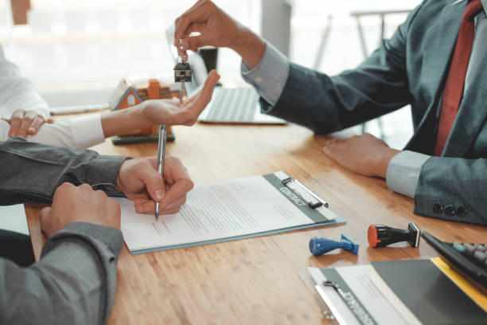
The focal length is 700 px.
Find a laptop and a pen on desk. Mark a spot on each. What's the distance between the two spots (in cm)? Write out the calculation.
Laptop: at (223, 96), depth ≈ 142.1 cm
Pen on desk: at (161, 159), depth ≈ 96.7 cm
Gap across the image ≈ 14.9 cm
Depth gap = 142.1 - 96.7 = 45.4 cm
Straight-line distance = sqrt(gap across the image^2 + depth gap^2) = sqrt(14.9^2 + 45.4^2) = 47.8 cm
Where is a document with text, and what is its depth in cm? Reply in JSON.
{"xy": [227, 214], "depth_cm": 94.8}
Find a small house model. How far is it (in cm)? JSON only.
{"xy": [137, 97], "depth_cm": 120.1}
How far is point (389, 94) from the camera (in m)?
1.280
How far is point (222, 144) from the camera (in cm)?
118.7
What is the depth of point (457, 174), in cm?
97.8
